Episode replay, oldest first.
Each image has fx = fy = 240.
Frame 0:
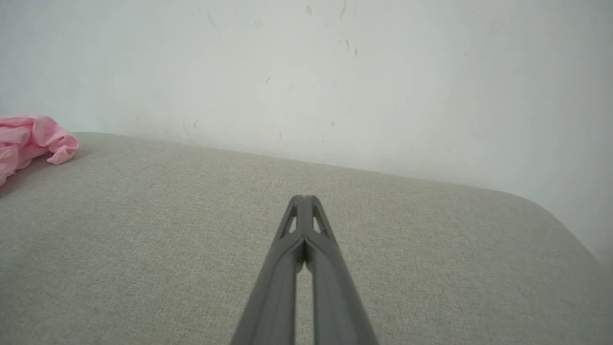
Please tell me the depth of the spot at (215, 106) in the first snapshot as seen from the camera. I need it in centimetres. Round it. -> ~58 centimetres
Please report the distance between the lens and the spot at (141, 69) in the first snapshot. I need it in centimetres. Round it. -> ~56 centimetres
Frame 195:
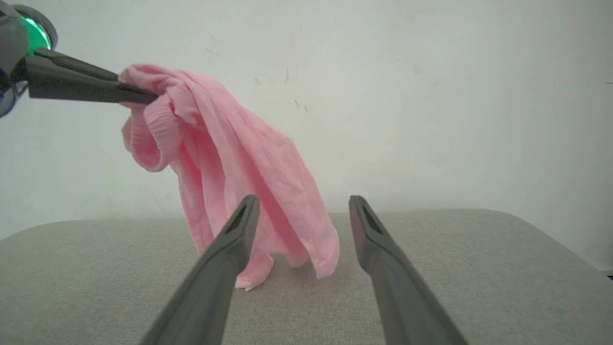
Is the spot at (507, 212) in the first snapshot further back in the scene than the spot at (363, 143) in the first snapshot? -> No
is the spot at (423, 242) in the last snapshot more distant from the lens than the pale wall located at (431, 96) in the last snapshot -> No
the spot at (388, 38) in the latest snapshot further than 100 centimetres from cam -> No
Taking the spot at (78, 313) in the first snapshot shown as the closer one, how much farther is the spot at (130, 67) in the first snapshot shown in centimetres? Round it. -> ~36 centimetres
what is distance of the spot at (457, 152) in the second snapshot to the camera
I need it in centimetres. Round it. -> ~53 centimetres
